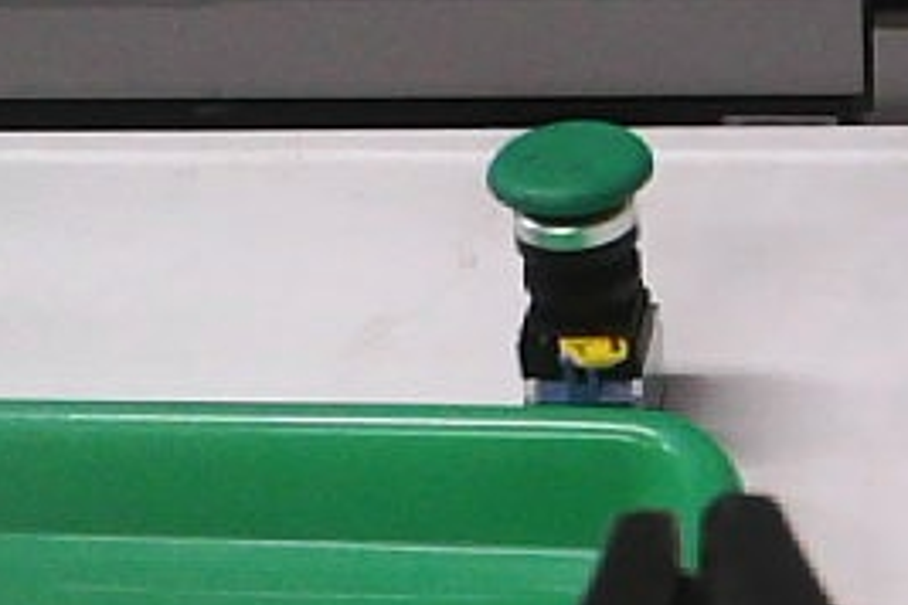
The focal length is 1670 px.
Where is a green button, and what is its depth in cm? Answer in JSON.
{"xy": [573, 171], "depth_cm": 38.3}
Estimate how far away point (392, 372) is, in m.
0.453
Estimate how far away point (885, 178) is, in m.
0.526
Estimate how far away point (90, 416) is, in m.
0.399
